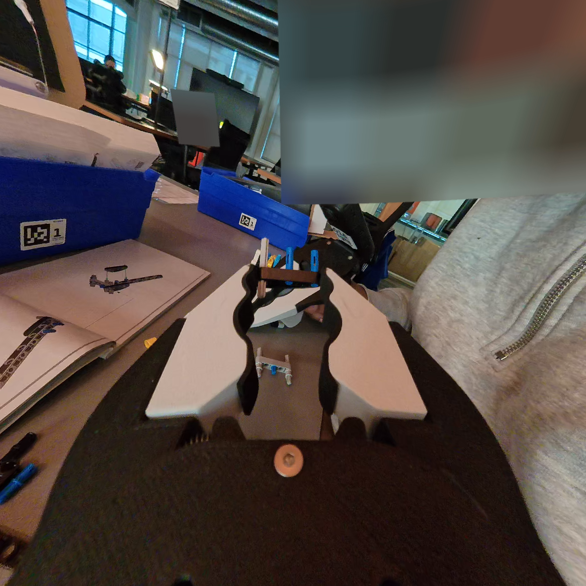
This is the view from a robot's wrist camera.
Between pixel (154, 234) and pixel (144, 121), how much farther out is the latter (cm)? Digits only.
189.6

Which one is deeper in the image, pixel (103, 289) or the short dark beam at (290, 275)?
pixel (103, 289)

Order pixel (224, 291) and pixel (286, 279) by distance to the camera: which is closest?
pixel (224, 291)

i need the depth for pixel (277, 564)
Report lengths in cm. Digits only.
3.8

